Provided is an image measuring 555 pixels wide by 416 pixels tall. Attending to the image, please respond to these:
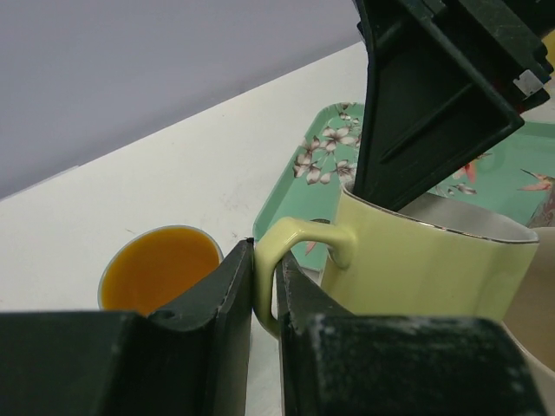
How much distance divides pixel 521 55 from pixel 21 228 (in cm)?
53.2

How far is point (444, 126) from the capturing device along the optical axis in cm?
14.3

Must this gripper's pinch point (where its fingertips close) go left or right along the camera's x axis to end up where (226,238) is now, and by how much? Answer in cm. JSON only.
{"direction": "left", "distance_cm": 5.0}

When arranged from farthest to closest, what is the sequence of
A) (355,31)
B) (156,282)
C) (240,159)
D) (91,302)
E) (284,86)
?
(355,31)
(284,86)
(240,159)
(91,302)
(156,282)

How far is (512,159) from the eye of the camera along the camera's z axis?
41.5 cm

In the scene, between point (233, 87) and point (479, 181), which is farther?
point (233, 87)

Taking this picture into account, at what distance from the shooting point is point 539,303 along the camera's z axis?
18.4 cm

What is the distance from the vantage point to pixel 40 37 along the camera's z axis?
419 mm

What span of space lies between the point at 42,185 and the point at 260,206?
335 mm

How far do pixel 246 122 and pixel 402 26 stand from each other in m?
0.43

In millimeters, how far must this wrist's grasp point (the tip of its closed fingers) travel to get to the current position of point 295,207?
257

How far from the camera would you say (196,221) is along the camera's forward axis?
412 millimetres

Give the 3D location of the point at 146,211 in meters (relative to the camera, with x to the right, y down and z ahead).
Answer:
(-0.165, 0.000, 0.433)

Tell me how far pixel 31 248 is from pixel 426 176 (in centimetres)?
45.3

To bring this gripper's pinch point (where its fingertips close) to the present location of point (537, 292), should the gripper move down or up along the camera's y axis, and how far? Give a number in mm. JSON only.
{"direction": "down", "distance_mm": 27}

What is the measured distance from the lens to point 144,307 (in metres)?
0.27

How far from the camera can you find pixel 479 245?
0.11m

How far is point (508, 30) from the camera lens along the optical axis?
0.424 ft

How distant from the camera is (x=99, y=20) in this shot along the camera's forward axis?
444 mm

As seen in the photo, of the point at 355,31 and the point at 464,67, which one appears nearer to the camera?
the point at 464,67

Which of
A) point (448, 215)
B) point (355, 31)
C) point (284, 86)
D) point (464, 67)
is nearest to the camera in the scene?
point (464, 67)

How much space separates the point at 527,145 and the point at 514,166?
0.167ft

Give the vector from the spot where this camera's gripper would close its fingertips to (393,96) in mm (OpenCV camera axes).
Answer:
(57, -68, 1)

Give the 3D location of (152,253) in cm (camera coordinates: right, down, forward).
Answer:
(-9.3, 3.1, 25.7)

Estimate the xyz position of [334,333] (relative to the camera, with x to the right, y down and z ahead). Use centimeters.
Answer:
(0.6, 1.2, 3.3)

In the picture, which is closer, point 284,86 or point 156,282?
point 156,282

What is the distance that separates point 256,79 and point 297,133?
0.20 metres
